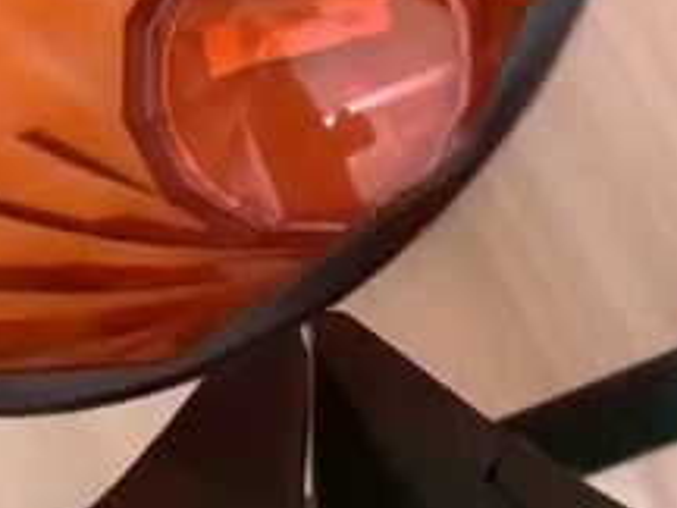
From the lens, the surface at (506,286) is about 170 mm away.
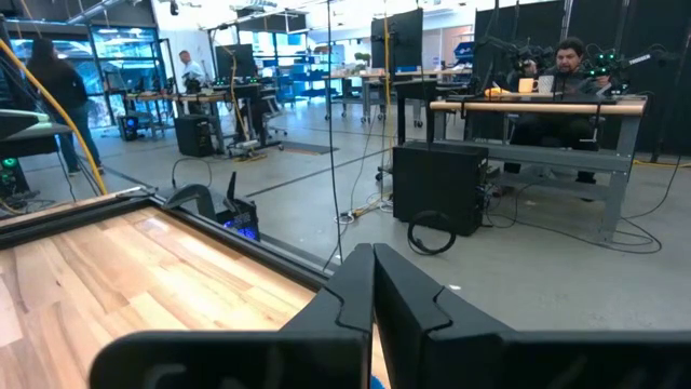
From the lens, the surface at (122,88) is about 5362 mm away.
